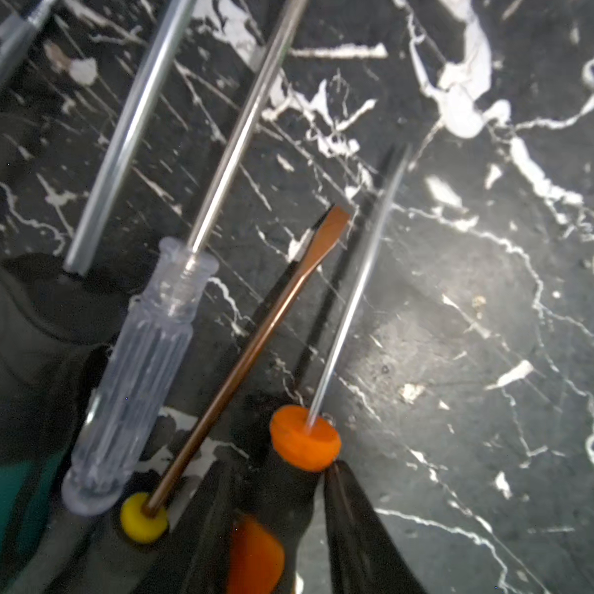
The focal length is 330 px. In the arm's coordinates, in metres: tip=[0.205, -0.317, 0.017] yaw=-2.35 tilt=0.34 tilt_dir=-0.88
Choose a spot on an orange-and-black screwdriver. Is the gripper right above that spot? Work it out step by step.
Orange-and-black screwdriver: pixel (306, 437)
Where the gripper would land: (281, 461)
Error right in the picture ~ 0.006 m
Error up in the picture ~ 0.015 m
Picture right, in the arm's axes = (cos(yaw), sin(yaw)) = (cos(-2.35), sin(-2.35)) = (-0.703, -0.711)
Picture up, in the arm's axes = (-sin(yaw), cos(yaw)) = (0.711, -0.703)
Move = error right * picture right + error up * picture up = 0.006 * (-0.703, -0.711) + 0.015 * (0.711, -0.703) = (0.006, -0.015) m
Target = tip + move = (0.205, -0.317) + (0.006, -0.015) = (0.211, -0.332) m
Distance to move = sqrt(0.006**2 + (-0.015)**2) = 0.016 m
Lined up (within 0.02 m)? 0.016 < 0.02, so yes
